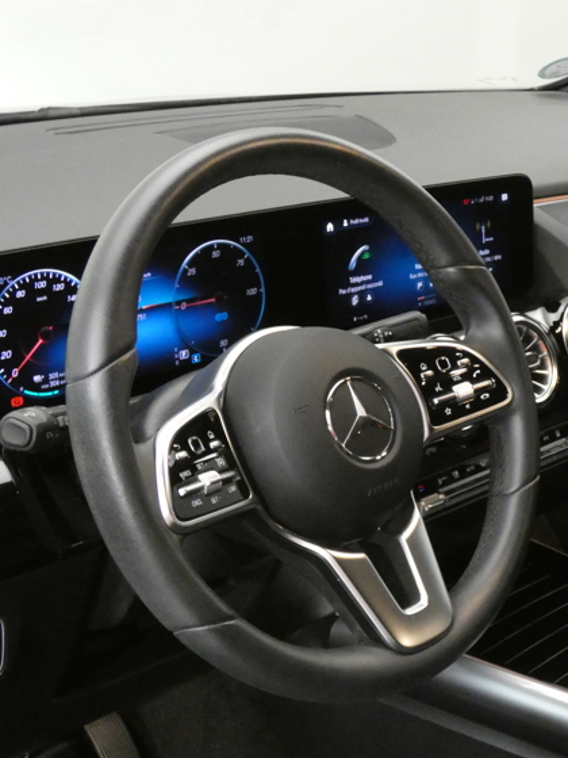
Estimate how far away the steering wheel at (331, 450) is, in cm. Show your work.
Opposite edges: (303, 131), (303, 702)
Actual span ≈ 37.4 cm
Span in the image = 702 - 131 = 571 px
Focal length ≈ 1340 px
Depth = focal length · actual span / span in the image = 1340 · 37.4 / 571 = 87.8 cm
